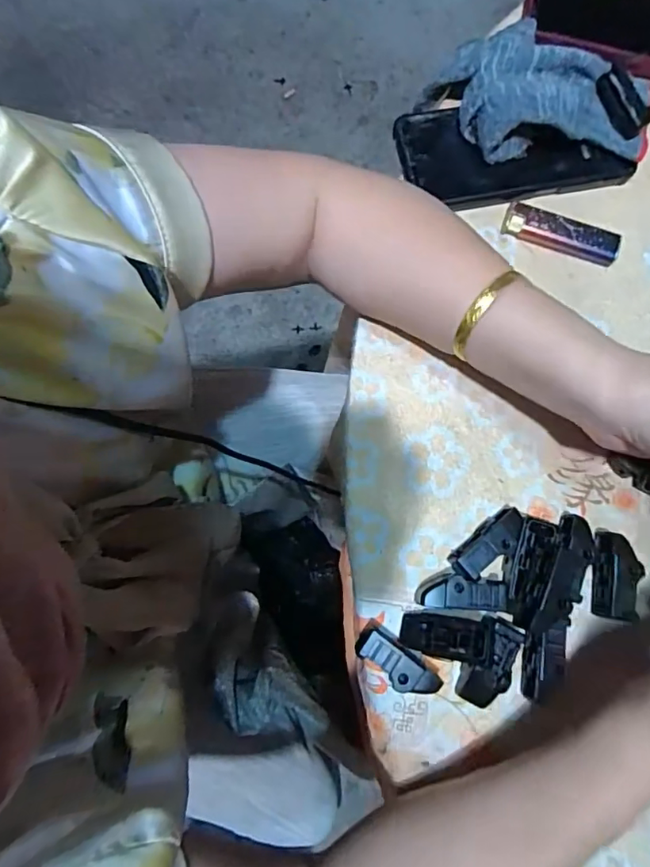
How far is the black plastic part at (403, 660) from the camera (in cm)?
29.3
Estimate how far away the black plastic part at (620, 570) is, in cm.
30.7
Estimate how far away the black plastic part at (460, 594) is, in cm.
30.1
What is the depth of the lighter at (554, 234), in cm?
35.5
